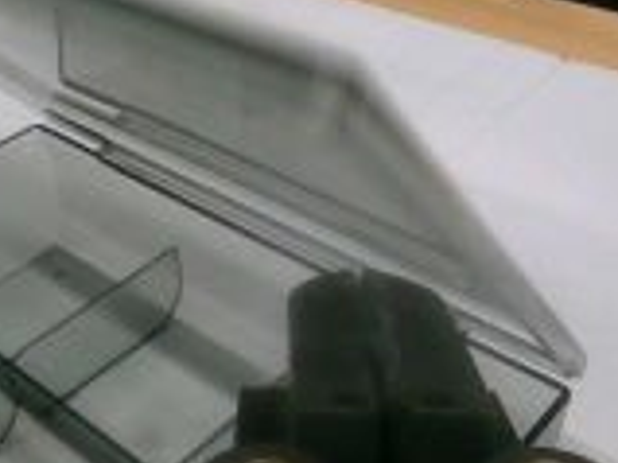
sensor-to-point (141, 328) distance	25 centimetres
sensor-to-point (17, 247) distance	27 centimetres
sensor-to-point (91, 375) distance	24 centimetres
